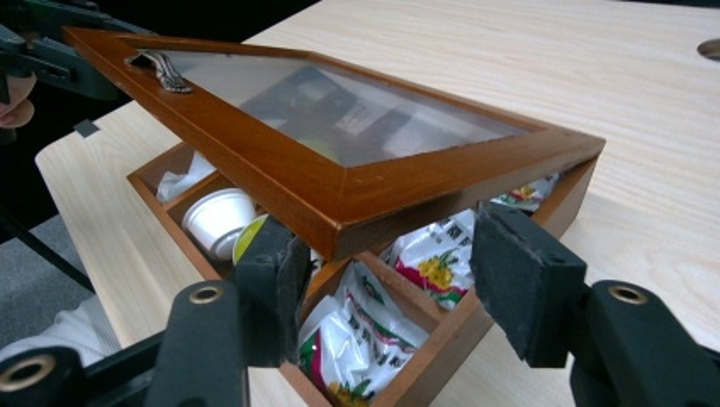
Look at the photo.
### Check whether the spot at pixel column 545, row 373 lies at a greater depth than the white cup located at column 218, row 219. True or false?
false

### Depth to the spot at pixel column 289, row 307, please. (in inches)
3.0 inches

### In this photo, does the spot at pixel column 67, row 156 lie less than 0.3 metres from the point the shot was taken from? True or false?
false

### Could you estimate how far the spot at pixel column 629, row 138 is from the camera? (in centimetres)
27.8 centimetres

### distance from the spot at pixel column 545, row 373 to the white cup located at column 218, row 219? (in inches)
8.1 inches

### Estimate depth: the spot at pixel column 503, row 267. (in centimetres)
8.3 centimetres

